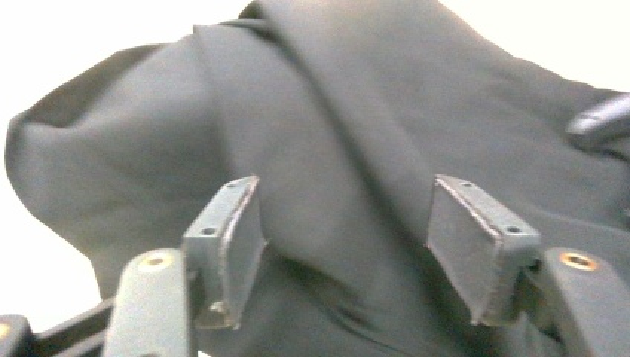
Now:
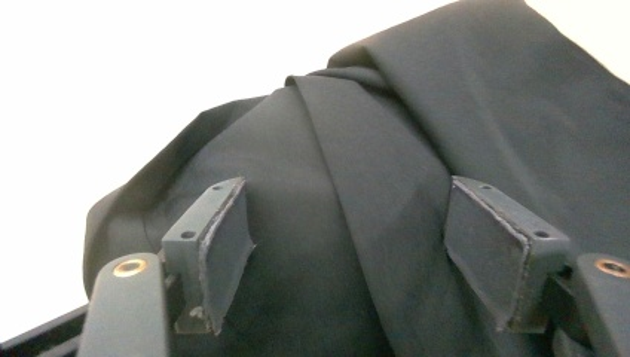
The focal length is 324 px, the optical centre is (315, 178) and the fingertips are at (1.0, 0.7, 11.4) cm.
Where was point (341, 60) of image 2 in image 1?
[249, 12]
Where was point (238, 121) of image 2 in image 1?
[147, 62]
